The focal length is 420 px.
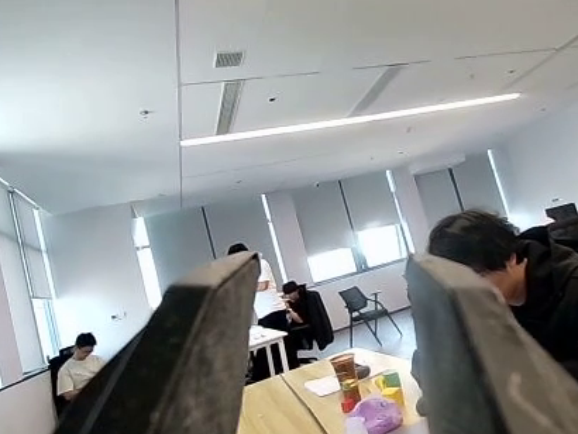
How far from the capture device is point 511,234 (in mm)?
977

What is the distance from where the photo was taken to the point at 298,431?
104.6cm

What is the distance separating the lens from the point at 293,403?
1.27 m

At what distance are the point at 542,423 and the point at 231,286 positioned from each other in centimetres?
5.2

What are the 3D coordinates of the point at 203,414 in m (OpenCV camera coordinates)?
(-0.013, 0.031, 0.068)

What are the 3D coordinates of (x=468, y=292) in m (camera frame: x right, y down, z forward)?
(0.030, 0.013, 0.069)

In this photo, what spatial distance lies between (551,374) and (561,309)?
1.05 m

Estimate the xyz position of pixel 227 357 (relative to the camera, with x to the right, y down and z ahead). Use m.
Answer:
(-0.011, 0.026, 0.078)

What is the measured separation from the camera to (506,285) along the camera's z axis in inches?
37.82

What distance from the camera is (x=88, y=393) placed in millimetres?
62

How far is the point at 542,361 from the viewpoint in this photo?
0.190 ft

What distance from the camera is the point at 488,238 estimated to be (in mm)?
954

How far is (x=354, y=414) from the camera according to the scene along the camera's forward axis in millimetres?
960

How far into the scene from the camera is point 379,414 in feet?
3.00
